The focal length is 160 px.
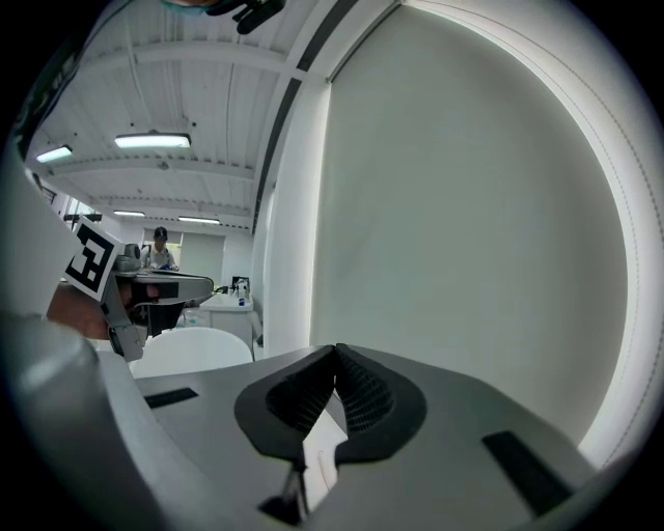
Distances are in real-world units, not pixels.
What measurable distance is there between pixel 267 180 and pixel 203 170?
127.2 centimetres

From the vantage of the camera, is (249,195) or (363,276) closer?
(363,276)

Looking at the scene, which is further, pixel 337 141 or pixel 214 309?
pixel 214 309

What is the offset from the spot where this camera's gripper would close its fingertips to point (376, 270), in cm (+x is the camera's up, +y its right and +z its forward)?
(4.4, 10.9, 25.5)

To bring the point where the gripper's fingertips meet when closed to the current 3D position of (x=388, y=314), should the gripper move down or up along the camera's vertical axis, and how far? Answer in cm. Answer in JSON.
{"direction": "down", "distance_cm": 5.0}

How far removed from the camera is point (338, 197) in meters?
0.545

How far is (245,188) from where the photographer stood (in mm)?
3155

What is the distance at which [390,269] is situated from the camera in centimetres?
32.4

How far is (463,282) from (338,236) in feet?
1.283

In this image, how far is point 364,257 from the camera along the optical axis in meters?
0.402

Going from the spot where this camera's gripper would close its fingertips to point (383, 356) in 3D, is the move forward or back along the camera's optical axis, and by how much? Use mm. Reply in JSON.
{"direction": "back", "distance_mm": 22}

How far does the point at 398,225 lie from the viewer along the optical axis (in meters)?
0.311

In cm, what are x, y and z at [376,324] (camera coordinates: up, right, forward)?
(-13.4, 10.1, 34.7)

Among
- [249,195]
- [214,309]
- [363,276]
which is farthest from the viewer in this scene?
[249,195]

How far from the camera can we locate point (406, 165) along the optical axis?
294 mm

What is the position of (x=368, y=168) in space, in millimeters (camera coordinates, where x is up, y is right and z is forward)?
(283, 105, 407)

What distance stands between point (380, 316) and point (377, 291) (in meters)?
0.057

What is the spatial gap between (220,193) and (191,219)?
166.6 centimetres

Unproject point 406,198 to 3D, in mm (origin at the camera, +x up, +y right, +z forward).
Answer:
(141, 153, 296)

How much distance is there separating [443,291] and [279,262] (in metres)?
0.590

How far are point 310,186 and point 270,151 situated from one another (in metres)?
1.971

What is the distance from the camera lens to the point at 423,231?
25.9cm

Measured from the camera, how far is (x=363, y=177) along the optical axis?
0.426 metres

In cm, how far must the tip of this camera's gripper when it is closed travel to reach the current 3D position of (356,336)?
33.6

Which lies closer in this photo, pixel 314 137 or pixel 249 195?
pixel 314 137

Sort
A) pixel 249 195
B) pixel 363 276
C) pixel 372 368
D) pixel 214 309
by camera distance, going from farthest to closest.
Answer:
pixel 249 195 > pixel 214 309 > pixel 363 276 > pixel 372 368

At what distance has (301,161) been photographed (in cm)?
70.3
